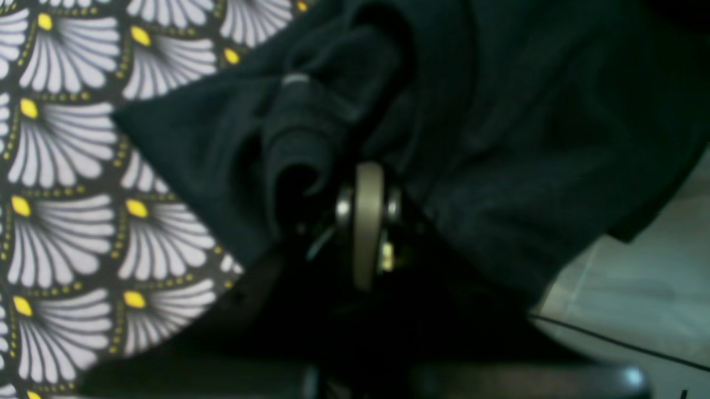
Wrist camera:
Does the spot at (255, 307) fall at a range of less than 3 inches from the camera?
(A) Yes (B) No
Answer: (A) Yes
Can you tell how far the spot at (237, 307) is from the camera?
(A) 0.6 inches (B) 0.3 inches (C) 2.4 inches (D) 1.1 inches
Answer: (C) 2.4 inches
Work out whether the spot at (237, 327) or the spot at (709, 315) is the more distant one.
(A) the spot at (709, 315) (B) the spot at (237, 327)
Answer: (A) the spot at (709, 315)
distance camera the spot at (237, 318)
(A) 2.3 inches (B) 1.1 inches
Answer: (A) 2.3 inches
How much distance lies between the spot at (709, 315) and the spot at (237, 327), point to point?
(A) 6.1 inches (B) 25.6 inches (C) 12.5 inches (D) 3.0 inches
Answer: (C) 12.5 inches
